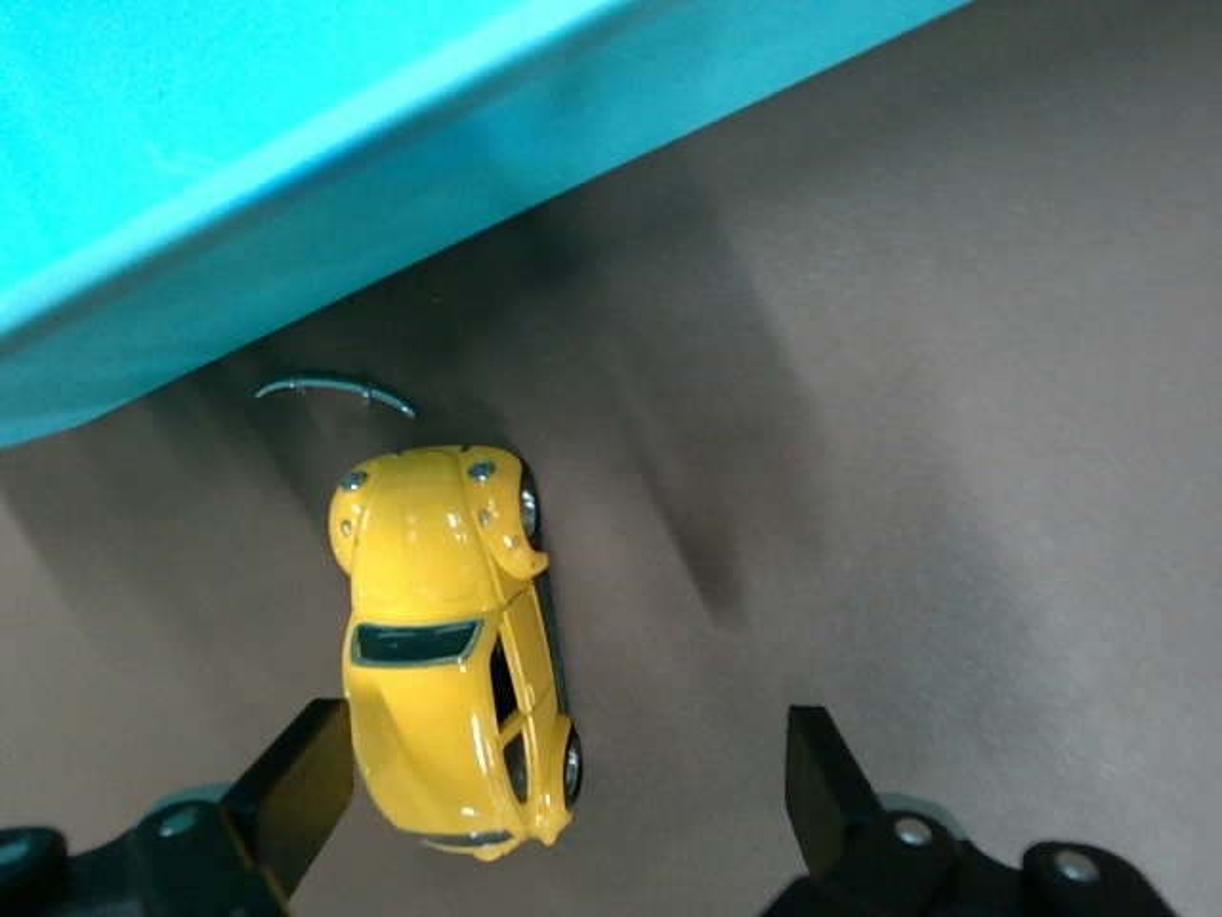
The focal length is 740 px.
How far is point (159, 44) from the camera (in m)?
0.170
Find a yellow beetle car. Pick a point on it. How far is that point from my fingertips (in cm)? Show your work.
Where the fingertips would meet: at (570, 746), depth ~ 16.4 cm
Yellow beetle car: at (464, 736), depth ~ 15.9 cm
Ahead = object depth - fingertip depth = 15.9 - 16.4 = -0.5 cm
Right of the fingertips ~ -2.3 cm
Down from the fingertips ~ -0.4 cm
Total distance = sqrt(ahead**2 + right**2 + down**2) = sqrt((-0.5)**2 + (-2.3)**2 + (-0.4)**2) = 2.4 cm
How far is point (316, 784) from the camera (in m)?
0.136
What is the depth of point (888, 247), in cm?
15.5
